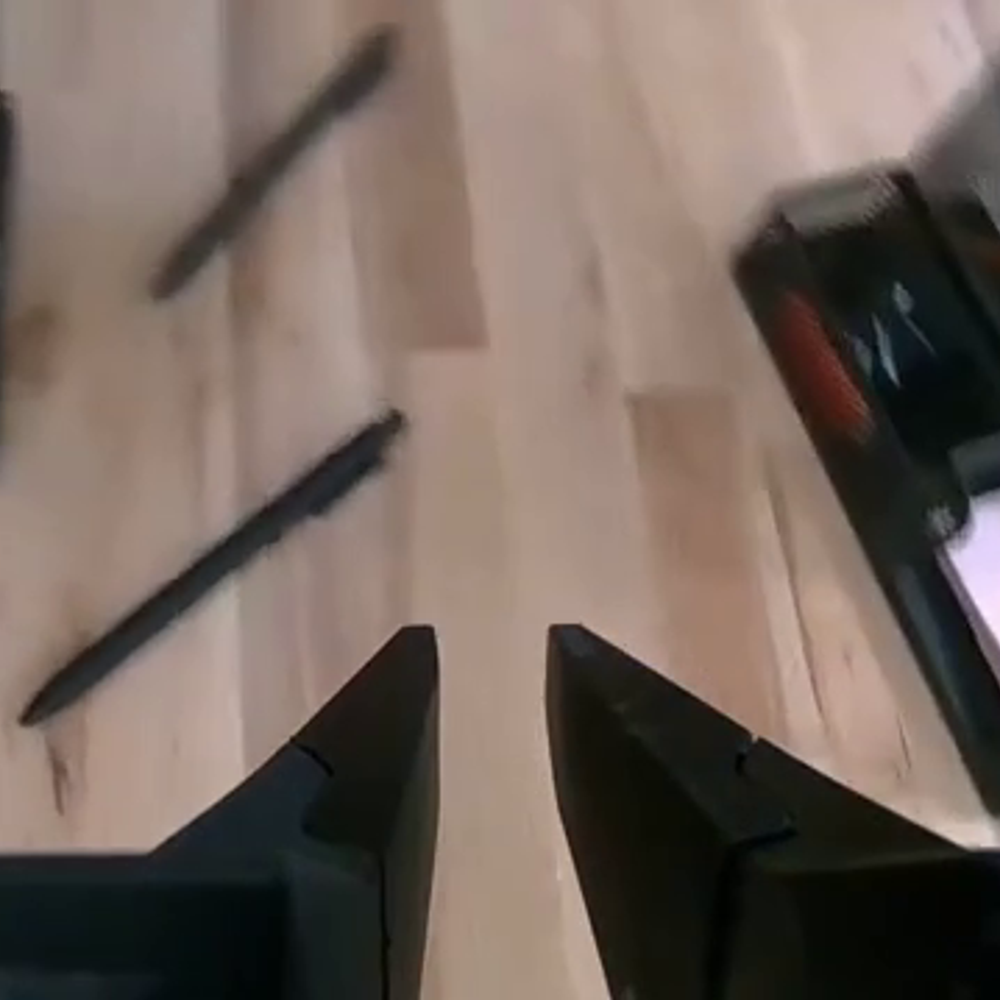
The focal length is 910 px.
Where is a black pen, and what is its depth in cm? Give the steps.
Position in the image: (349, 463)
Endpoints: (24, 722), (404, 422)
Size in the image = √((404 - 24)² + (722 - 422)²) = 484 px
Physical size ≈ 14.4 cm
Distance from the camera = focal length × physical size / size in the image = 910 × 14.4 / 484 = 27.1 cm
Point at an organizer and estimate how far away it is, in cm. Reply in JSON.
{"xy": [942, 227], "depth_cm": 29.5}
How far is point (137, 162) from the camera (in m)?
0.317
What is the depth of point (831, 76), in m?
0.358
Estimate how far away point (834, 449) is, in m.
0.297
